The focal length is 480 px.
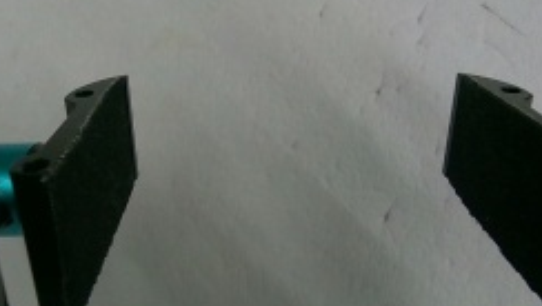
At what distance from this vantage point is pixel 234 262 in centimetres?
11.9

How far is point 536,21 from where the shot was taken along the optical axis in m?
0.14

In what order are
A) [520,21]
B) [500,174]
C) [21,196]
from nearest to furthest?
[21,196] → [500,174] → [520,21]

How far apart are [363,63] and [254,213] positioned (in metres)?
0.05

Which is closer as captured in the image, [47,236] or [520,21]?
[47,236]

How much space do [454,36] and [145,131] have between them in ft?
0.30

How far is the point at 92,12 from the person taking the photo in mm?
131

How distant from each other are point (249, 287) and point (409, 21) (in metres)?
0.09

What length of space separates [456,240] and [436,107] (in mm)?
35

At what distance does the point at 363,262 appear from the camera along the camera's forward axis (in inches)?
4.79

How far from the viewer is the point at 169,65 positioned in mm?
130

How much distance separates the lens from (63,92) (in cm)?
12.5

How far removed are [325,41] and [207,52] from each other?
3.3 centimetres

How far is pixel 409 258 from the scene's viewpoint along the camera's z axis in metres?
0.12

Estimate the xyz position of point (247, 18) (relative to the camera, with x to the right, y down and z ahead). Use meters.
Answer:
(-0.007, -0.038, 0.135)

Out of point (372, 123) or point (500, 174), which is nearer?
point (500, 174)

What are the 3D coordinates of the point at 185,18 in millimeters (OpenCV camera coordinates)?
(-24, -38, 133)

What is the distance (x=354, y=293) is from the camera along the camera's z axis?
12.0 centimetres

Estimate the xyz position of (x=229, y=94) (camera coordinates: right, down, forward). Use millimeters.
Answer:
(-11, -16, 129)

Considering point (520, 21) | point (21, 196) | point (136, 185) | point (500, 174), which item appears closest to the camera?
point (21, 196)

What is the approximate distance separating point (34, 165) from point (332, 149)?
0.08m

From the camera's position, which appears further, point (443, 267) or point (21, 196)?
point (443, 267)

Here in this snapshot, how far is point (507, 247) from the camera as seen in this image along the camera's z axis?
0.278 feet
